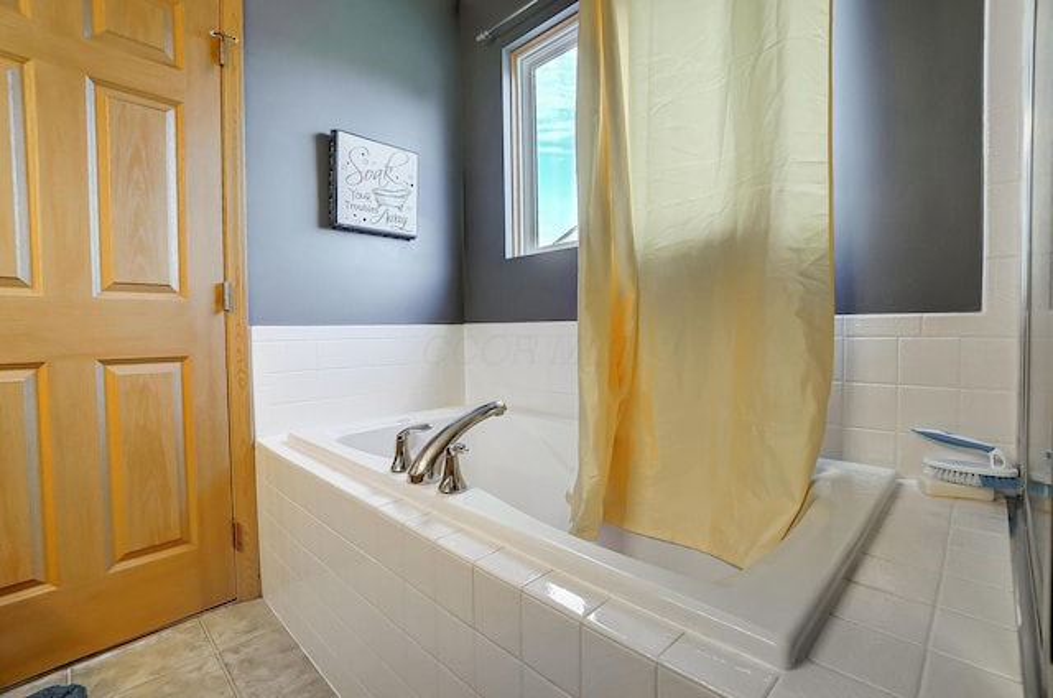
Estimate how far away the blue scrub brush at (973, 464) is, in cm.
89.1
